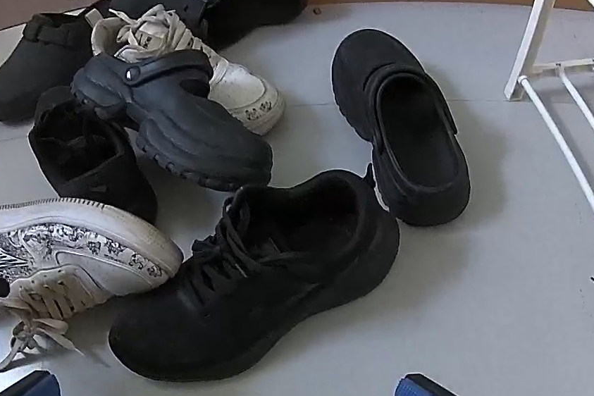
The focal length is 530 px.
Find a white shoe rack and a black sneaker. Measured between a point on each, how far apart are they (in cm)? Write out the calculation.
White shoe rack: pixel (561, 77), depth ≈ 54.0 cm
Black sneaker: pixel (256, 249), depth ≈ 45.8 cm
Difference across the image ≈ 44.9 cm
Depth difference = 54.0 − 45.8 = 8.2 cm
Straight-line distance = √(difference across the image² + depth difference²) = √(44.9² + 8.2²) = 45.6 cm
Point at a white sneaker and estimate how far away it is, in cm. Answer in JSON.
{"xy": [150, 35], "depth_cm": 61.9}
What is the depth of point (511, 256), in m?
0.490
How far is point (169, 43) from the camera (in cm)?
60.8
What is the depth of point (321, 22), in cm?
71.3
